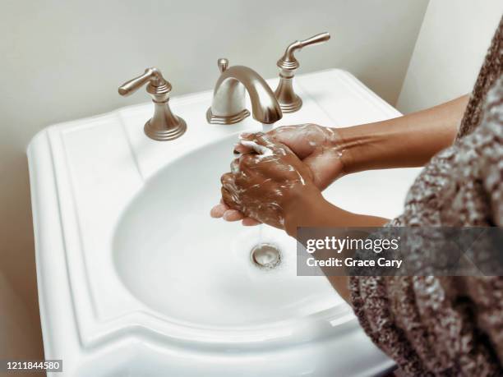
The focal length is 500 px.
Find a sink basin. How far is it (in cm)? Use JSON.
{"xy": [207, 253], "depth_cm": 71.7}
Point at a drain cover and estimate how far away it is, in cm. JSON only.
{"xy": [265, 255], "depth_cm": 73.9}
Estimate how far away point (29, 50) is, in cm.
66.6
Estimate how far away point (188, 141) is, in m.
0.730
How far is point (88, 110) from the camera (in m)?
0.756
